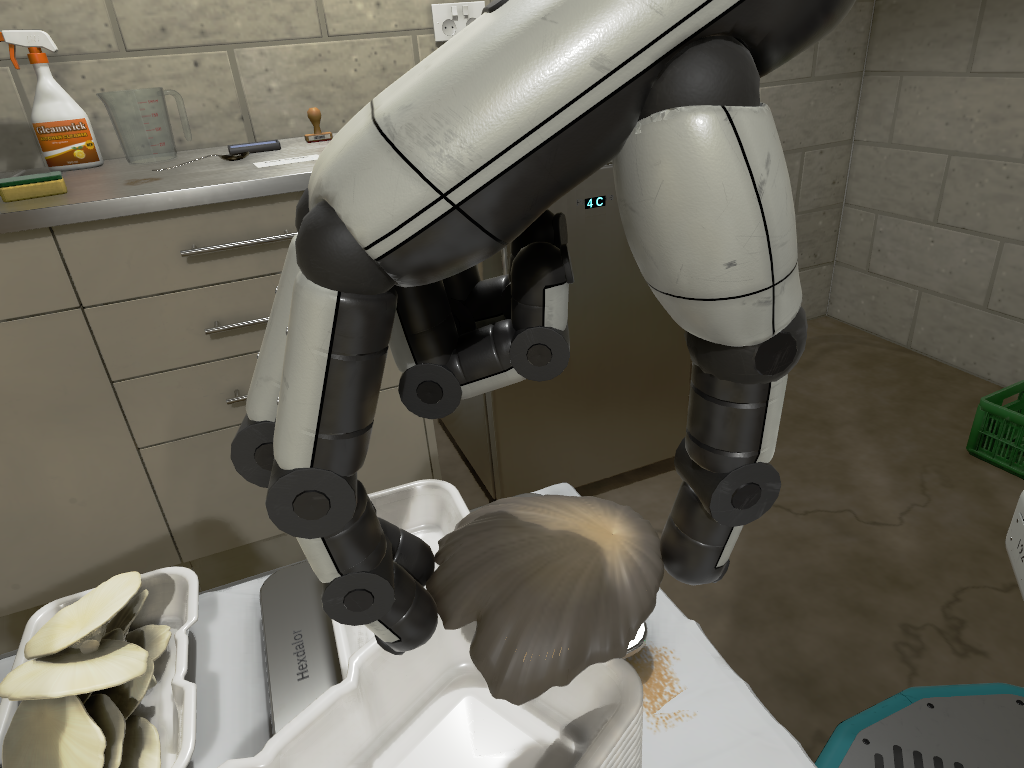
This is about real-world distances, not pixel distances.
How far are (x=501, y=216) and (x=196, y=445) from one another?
4.429ft

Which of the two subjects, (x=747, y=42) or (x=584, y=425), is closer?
(x=747, y=42)

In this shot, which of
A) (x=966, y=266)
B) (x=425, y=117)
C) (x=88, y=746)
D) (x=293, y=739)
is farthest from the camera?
(x=966, y=266)

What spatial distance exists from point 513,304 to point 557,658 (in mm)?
108

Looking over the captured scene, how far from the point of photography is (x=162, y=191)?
1.096m

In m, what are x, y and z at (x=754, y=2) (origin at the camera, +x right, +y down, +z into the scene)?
(0.049, -0.077, 0.134)

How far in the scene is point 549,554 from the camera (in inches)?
8.50

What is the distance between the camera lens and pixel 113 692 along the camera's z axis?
0.378 meters

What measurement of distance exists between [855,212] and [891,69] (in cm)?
48.4

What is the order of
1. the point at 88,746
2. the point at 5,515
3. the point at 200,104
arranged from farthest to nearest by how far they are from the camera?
1. the point at 200,104
2. the point at 5,515
3. the point at 88,746

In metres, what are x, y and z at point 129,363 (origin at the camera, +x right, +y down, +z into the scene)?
(-0.701, -0.038, 1.217)

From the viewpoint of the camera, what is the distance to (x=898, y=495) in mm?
1676

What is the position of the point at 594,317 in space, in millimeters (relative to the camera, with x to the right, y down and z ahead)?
(191, -154, 1535)

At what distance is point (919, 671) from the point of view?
1227 mm

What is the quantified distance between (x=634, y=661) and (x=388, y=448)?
3.781 feet

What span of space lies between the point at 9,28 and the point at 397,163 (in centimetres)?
179.1

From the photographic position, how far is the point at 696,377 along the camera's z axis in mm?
189

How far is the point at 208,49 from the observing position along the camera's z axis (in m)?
1.556

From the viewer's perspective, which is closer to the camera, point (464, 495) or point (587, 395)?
point (587, 395)

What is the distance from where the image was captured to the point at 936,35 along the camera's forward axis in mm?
2040

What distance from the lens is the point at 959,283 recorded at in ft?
7.082

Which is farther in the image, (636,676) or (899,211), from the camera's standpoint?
(899,211)

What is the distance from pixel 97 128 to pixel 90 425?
2.468 feet
